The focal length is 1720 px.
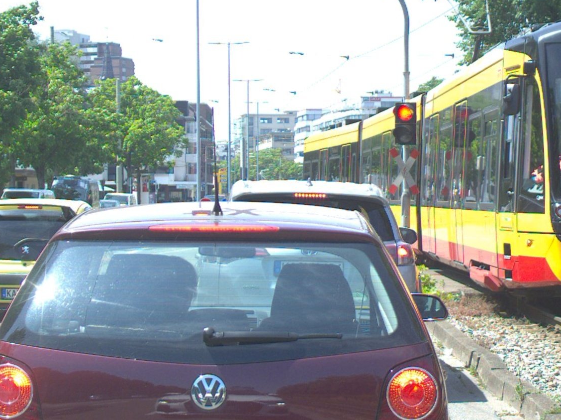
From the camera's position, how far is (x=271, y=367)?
5209mm

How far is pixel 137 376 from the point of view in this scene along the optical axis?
530cm

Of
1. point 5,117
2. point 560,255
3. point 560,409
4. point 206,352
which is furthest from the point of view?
point 5,117

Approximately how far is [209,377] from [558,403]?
704 cm

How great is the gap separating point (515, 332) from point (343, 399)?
14559 mm

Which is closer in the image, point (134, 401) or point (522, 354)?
point (134, 401)

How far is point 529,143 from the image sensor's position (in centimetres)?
2076

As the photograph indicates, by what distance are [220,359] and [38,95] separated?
6932 centimetres

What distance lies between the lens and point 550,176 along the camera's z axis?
20341 mm

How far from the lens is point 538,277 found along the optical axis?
20.3 meters

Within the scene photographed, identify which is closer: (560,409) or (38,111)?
(560,409)

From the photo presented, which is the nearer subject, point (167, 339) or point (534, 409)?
point (167, 339)

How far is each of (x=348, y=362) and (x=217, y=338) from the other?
54cm

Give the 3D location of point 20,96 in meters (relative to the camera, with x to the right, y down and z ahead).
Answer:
(-10.61, -4.64, 70.51)

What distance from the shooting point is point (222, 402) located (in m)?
5.16

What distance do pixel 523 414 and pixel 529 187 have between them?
8714 millimetres

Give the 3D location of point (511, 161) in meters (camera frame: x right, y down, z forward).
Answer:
(2.89, -0.61, 21.50)

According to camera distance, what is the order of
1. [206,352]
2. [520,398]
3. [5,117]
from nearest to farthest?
[206,352], [520,398], [5,117]

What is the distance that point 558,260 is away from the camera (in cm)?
1974

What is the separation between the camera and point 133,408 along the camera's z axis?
5.17 meters

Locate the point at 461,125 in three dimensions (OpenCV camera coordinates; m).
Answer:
(2.91, -1.35, 27.66)

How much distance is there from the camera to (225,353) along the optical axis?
5275 millimetres

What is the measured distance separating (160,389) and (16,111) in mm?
66428
